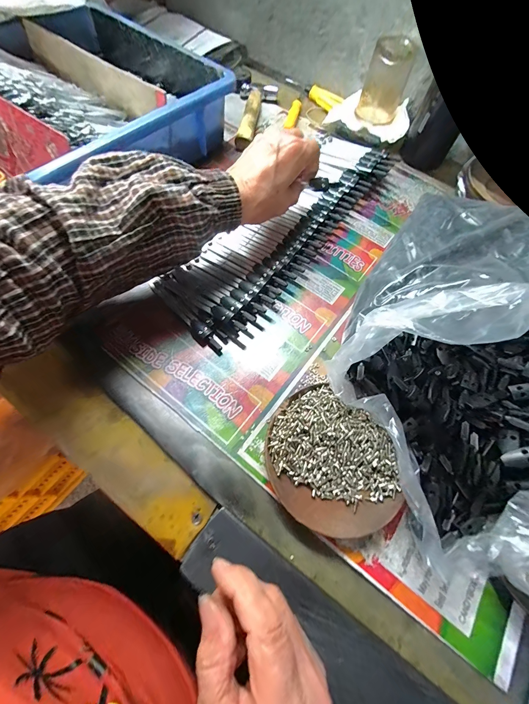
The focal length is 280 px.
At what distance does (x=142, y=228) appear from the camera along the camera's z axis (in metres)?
0.208

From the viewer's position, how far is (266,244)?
31.8 centimetres

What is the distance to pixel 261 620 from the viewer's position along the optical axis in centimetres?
13.9

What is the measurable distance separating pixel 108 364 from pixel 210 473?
0.140 meters

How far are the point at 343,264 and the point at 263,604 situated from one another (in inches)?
12.41

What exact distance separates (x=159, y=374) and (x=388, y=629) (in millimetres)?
261

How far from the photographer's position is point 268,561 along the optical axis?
0.656ft

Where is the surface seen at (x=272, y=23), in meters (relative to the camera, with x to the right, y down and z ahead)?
(0.013, -0.527, 0.448)

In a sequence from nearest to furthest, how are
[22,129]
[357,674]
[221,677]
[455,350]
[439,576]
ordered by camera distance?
[221,677] → [357,674] → [439,576] → [455,350] → [22,129]

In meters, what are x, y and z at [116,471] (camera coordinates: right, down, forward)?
(-0.118, 0.095, 0.223)

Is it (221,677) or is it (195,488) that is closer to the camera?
(221,677)

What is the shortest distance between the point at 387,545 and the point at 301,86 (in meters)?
0.661

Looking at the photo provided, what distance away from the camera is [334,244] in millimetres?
344

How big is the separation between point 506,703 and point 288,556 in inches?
6.46

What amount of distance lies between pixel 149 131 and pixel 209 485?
360 mm

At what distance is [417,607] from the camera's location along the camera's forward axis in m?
0.202

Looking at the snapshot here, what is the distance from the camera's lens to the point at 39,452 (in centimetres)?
54.4

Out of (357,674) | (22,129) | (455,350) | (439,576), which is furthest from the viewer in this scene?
(22,129)

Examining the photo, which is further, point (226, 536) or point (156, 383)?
point (156, 383)

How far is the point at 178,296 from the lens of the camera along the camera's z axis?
291mm

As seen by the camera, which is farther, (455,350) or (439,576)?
(455,350)

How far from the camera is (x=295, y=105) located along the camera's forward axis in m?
0.435

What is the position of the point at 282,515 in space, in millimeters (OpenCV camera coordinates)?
(14, 130, 221)
